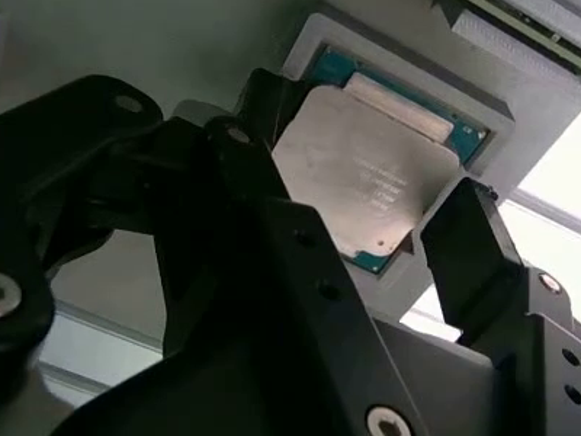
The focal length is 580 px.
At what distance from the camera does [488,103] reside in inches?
5.43

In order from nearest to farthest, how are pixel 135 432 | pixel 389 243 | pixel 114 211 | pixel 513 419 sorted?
pixel 135 432, pixel 513 419, pixel 114 211, pixel 389 243

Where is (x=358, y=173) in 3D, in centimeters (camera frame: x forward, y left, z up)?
(14.6, -1.7, 1.1)

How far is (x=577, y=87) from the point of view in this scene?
117 millimetres

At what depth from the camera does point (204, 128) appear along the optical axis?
0.119 metres

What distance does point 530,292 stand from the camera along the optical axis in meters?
0.112

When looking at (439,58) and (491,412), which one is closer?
(491,412)

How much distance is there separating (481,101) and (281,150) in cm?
5.1

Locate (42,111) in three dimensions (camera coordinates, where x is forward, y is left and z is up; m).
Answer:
(0.096, 0.041, 0.018)

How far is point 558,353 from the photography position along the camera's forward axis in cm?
9.2

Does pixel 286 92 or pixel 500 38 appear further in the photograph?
pixel 286 92

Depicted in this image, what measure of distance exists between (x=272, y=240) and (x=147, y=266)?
0.377 ft

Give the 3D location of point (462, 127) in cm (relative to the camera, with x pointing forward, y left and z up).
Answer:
(14.0, -4.3, 2.3)

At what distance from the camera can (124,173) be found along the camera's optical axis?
103 millimetres

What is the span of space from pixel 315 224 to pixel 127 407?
1.67 inches

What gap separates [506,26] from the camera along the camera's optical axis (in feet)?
0.373

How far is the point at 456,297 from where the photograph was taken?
0.131 m

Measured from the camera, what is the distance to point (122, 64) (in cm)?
15.2

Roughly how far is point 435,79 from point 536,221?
2.64 inches

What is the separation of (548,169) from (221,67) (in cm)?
9.7

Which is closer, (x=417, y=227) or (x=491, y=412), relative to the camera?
(x=491, y=412)

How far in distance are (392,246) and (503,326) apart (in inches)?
2.07

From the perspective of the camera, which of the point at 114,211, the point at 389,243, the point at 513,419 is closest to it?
the point at 513,419
